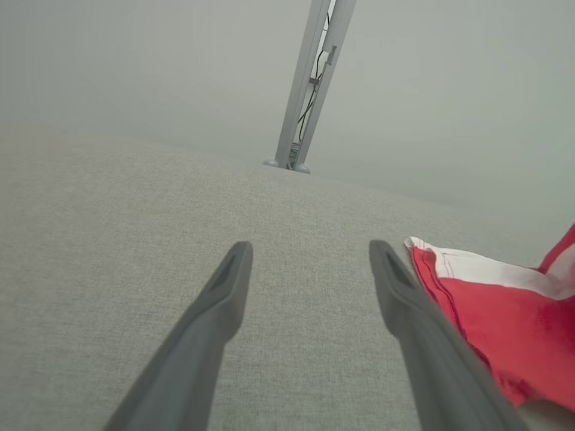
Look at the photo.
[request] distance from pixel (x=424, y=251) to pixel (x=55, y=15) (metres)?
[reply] 0.689 m
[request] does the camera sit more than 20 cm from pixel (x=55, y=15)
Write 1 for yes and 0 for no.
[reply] 1
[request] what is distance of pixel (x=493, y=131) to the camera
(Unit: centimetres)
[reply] 64.5 cm
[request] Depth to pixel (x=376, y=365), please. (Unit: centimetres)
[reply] 19.3 cm
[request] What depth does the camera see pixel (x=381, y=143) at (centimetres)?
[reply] 67.1 cm
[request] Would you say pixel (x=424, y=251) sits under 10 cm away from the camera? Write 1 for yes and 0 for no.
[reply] 0
